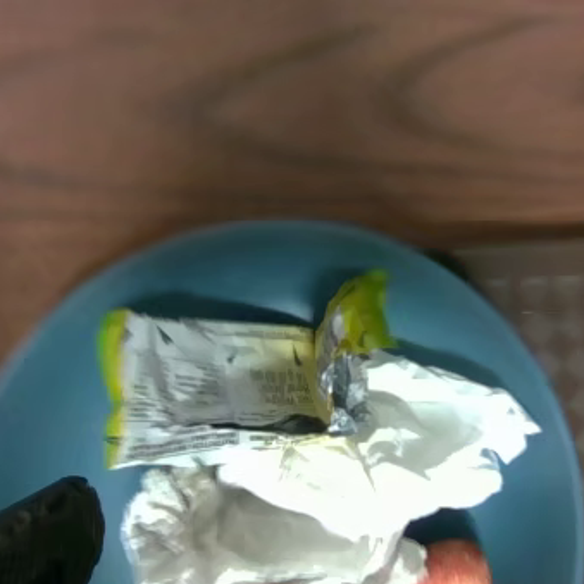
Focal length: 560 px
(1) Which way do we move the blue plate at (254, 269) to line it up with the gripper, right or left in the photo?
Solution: right
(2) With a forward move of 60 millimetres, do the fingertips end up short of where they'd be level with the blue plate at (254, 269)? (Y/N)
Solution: Y
